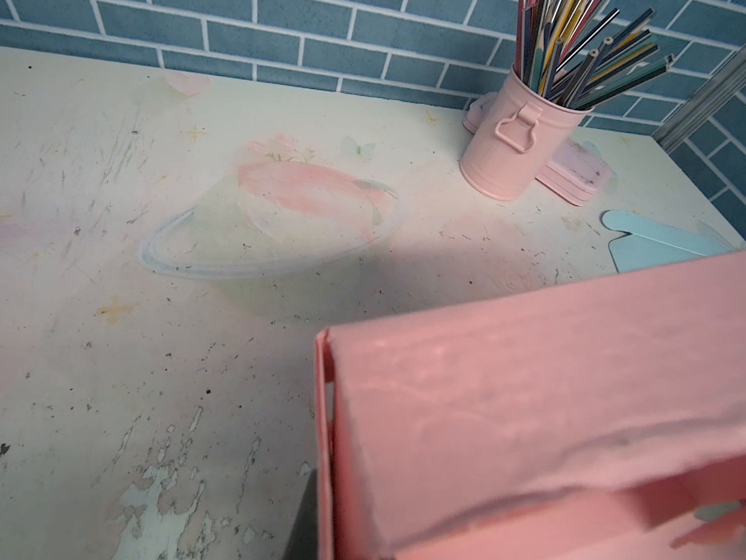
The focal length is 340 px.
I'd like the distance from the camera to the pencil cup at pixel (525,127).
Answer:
14.3 inches.
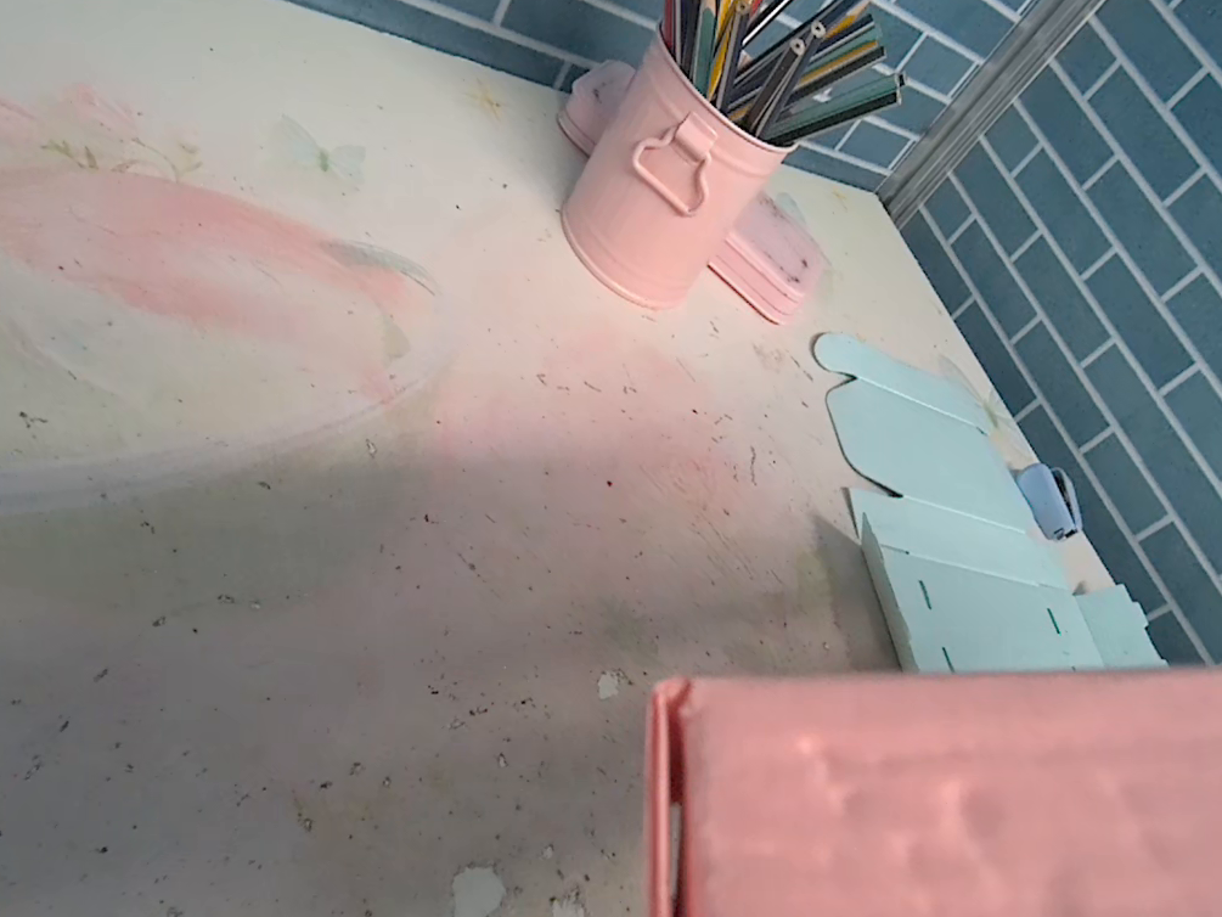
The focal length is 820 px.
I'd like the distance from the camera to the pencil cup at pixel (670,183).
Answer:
17.6 inches.
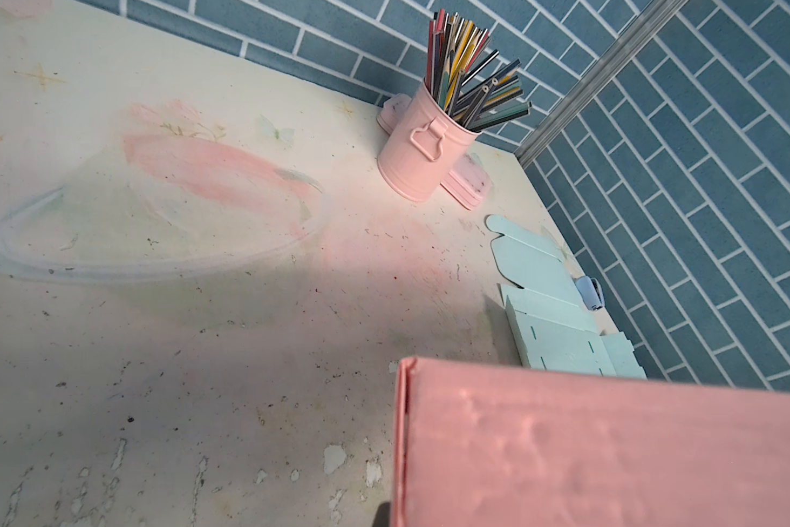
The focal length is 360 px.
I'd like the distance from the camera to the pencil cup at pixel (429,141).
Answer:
17.6 inches.
